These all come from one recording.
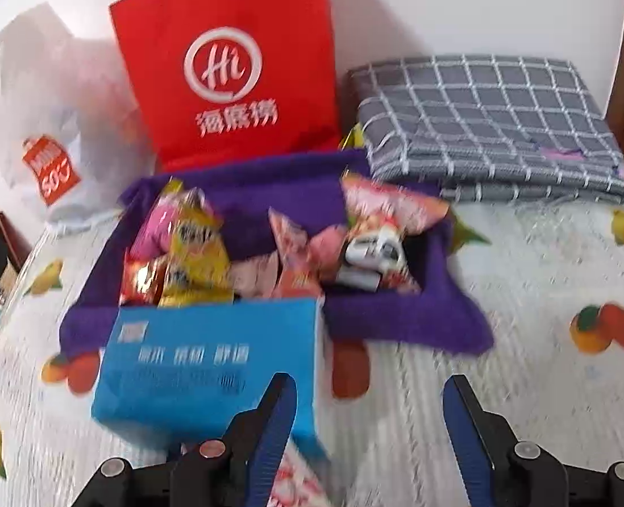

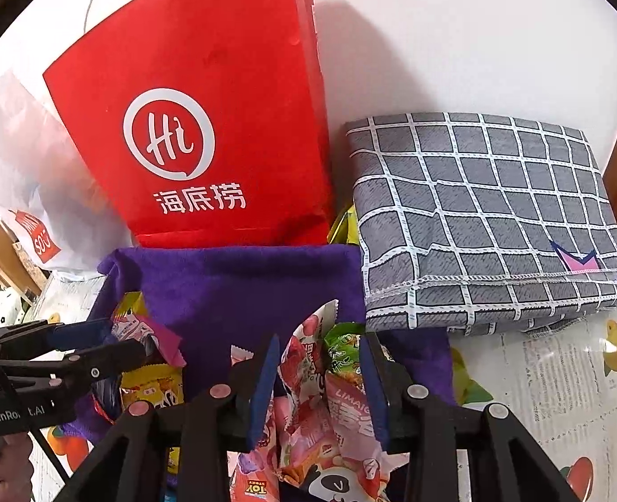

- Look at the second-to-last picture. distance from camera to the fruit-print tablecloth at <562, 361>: 0.200 m
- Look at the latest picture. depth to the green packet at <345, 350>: 0.158 m
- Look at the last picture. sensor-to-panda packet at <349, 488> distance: 0.093 m
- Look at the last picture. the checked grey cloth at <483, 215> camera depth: 0.204 m
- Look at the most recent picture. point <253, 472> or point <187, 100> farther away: point <187, 100>
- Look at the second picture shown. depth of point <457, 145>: 0.242 m
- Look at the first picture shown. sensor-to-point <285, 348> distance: 0.187 m
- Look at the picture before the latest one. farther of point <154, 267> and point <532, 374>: point <154, 267>
